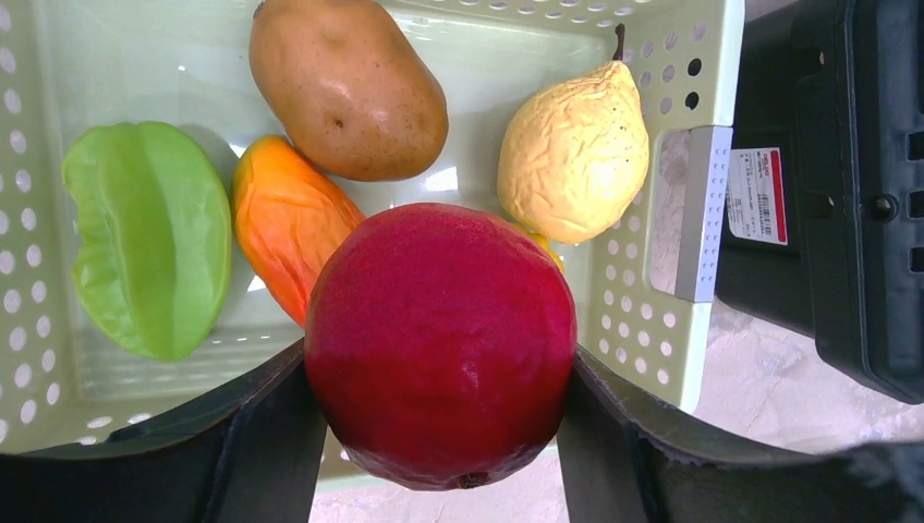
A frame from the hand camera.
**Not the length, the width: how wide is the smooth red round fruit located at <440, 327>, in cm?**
6.1 cm

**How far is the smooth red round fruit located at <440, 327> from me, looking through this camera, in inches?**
3.8 in

